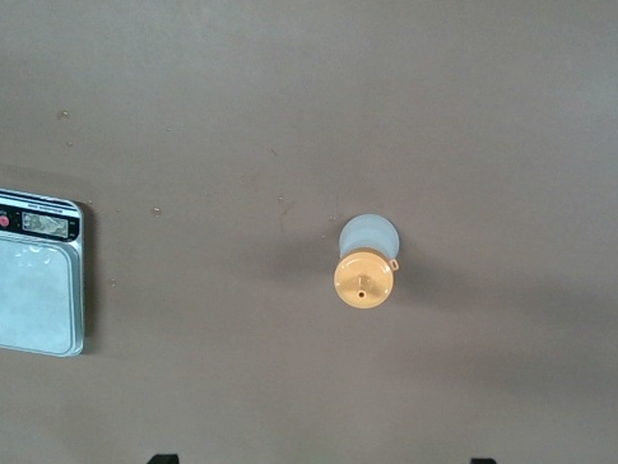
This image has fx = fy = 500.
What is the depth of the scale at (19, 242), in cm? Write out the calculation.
Real span: about 19.6 cm
Edge pixels: (19, 193), (19, 349)
Span in the image = 349 - 193 = 156 px
Distance = focal length * real span / span in the image = 500 * 19.6 / 156 = 62.8 cm
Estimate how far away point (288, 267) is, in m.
0.606
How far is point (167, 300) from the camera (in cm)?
62.7
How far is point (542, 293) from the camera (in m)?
0.599
